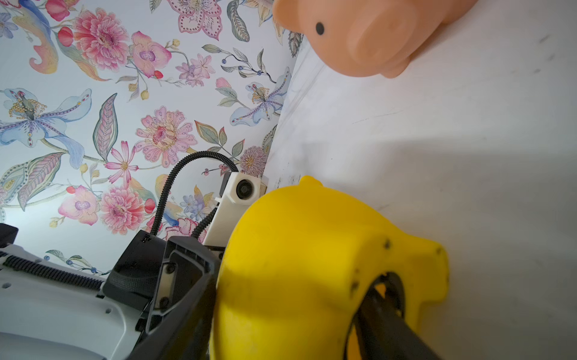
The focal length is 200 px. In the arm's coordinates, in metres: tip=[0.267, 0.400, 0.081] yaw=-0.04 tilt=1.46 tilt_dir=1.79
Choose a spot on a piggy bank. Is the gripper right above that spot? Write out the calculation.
Piggy bank: pixel (365, 36)
Spot straight below the gripper: (283, 287)
Error right in the image ~ 0.089 m
Error up in the image ~ 0.100 m
Image right, in the arm's axes = (cos(yaw), sin(yaw)) = (cos(-0.04), sin(-0.04)) = (0.999, -0.040)
Image up, in the arm's axes = (-sin(yaw), cos(yaw)) = (0.040, 0.999)
Move = error right * image right + error up * image up = 0.089 * (0.999, -0.040) + 0.100 * (0.040, 0.999) = (0.093, 0.096) m
New position = tip + move = (0.267, 0.400) + (0.093, 0.096) = (0.360, 0.496) m
Length of the move = sqrt(0.093**2 + 0.096**2) = 0.134 m
Lined up (within 0.02 m)? 0.134 >= 0.02, so no
